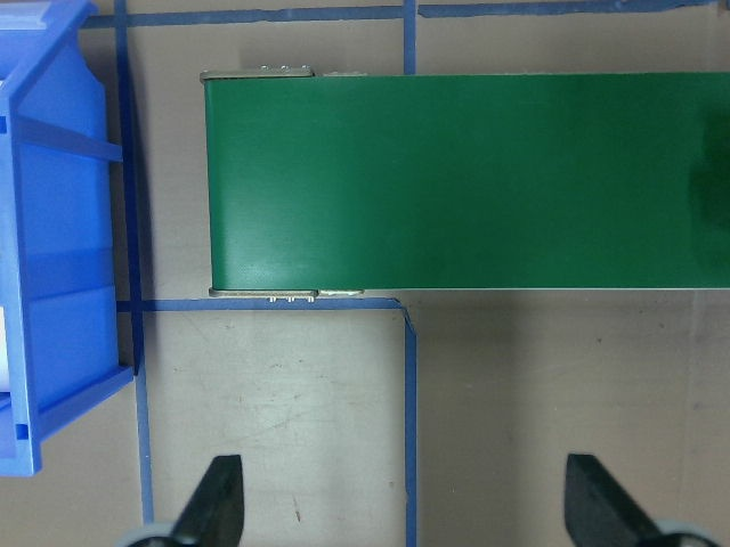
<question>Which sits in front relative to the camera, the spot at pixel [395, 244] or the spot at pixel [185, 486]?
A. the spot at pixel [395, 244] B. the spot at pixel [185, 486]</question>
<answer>A. the spot at pixel [395, 244]</answer>
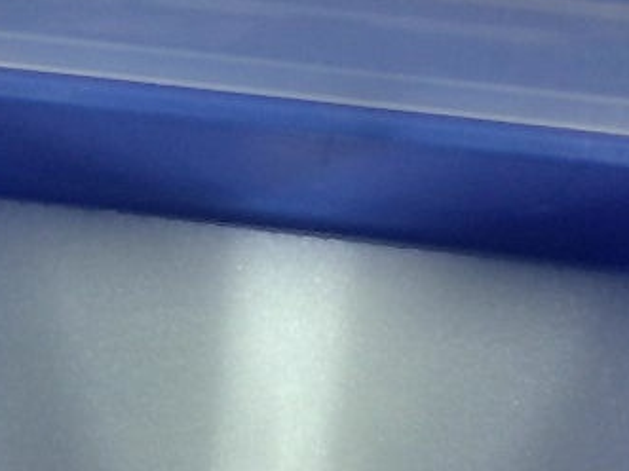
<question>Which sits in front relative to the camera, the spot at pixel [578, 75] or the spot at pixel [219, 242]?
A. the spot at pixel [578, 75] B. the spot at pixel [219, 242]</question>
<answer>A. the spot at pixel [578, 75]</answer>
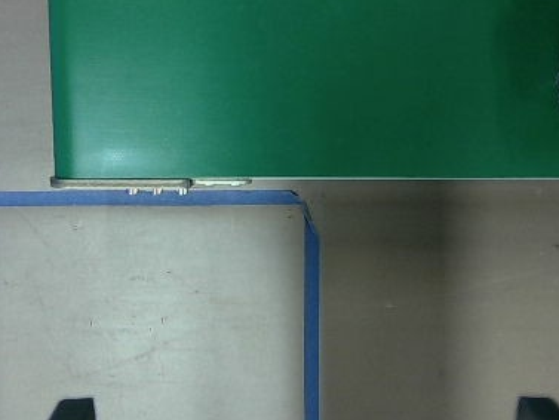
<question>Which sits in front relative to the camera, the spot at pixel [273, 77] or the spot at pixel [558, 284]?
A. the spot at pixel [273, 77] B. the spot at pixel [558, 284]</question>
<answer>A. the spot at pixel [273, 77]</answer>
